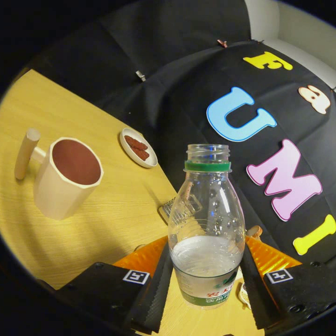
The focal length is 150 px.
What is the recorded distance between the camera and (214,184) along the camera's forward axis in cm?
9.5

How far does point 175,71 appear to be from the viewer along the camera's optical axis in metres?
0.86

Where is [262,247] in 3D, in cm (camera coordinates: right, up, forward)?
(7.2, -7.5, 9.0)

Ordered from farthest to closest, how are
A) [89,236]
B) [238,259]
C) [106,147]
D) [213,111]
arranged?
[213,111] → [106,147] → [89,236] → [238,259]

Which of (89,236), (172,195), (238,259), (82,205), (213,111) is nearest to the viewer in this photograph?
(238,259)

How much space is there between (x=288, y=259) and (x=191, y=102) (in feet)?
2.93

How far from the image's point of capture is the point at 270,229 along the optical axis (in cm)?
53.3

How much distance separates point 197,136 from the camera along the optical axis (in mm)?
747

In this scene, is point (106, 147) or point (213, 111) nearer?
point (106, 147)

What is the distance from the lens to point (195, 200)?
0.314 ft

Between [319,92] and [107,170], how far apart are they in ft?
4.05

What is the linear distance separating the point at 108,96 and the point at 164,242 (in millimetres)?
1059

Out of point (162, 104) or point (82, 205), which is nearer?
point (82, 205)

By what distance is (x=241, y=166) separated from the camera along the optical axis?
2.102 ft

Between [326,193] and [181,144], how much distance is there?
82.5 cm

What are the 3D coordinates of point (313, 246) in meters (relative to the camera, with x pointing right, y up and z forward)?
(0.708, -0.477, 0.404)

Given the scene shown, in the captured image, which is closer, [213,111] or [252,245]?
[252,245]

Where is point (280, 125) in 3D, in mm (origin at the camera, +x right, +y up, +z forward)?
(544, 258, 586)

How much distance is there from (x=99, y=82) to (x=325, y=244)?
1.67 metres

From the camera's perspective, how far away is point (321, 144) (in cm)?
47.7

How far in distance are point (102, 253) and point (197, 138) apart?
68.9 centimetres

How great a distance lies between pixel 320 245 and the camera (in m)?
0.39

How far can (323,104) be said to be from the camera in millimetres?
474
